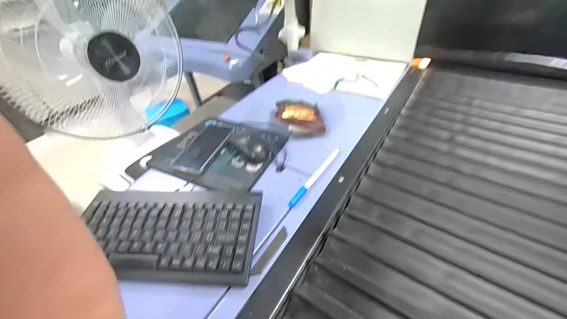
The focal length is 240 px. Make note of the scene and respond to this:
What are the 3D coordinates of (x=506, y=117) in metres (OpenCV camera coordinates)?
(0.525, -0.100, 0.567)

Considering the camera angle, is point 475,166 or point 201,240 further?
point 475,166

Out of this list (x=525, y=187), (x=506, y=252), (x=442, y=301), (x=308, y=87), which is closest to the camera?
(x=442, y=301)

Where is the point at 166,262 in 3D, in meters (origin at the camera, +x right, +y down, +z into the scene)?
(-0.157, 0.139, 0.326)

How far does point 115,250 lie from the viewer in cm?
34.1

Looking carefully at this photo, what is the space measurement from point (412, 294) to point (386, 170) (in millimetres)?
225

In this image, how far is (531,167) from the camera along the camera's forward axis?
0.439 metres

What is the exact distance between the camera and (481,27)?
1583mm

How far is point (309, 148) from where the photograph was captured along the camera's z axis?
0.518 metres

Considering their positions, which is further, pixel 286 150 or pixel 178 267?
pixel 286 150

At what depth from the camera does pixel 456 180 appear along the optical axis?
442mm

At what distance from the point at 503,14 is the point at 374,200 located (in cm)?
190.3

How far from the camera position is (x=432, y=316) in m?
0.284

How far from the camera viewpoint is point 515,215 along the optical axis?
1.266 feet

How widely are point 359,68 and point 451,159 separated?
0.396m

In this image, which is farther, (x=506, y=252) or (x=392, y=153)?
(x=392, y=153)

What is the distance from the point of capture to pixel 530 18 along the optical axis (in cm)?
144.1

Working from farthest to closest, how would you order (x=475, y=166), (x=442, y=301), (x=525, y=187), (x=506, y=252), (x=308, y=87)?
(x=308, y=87) → (x=475, y=166) → (x=525, y=187) → (x=506, y=252) → (x=442, y=301)

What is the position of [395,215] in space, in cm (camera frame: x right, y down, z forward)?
(18.5, 9.3, 39.7)

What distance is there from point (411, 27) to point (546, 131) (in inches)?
24.01

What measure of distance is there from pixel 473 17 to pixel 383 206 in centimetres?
186.5

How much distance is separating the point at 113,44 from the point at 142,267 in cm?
61.1

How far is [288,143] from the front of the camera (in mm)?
531
